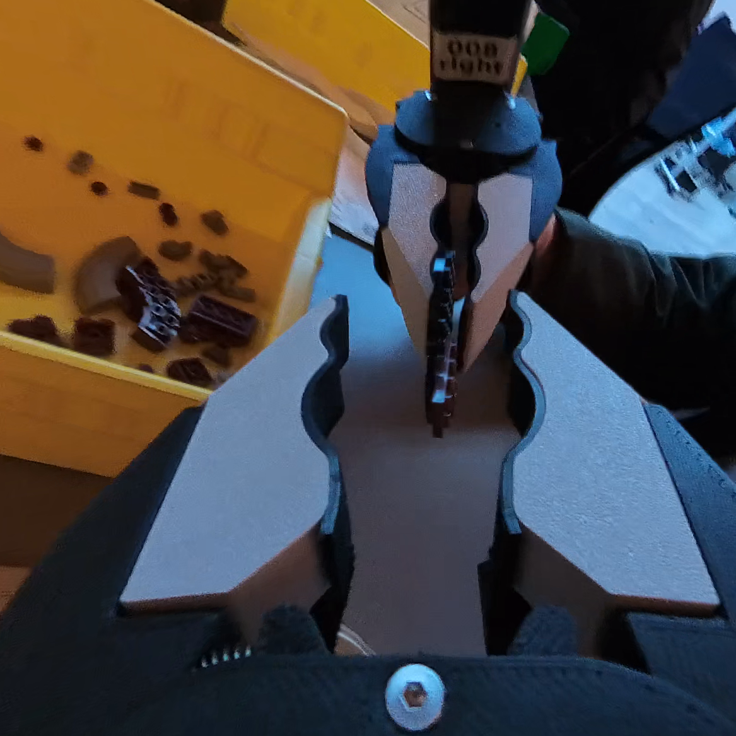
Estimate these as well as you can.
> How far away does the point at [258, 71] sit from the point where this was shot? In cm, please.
28.0 centimeters from the camera.
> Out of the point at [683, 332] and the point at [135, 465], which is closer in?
The point at [135, 465].
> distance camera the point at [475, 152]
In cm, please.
Approximately 23.0 centimeters.
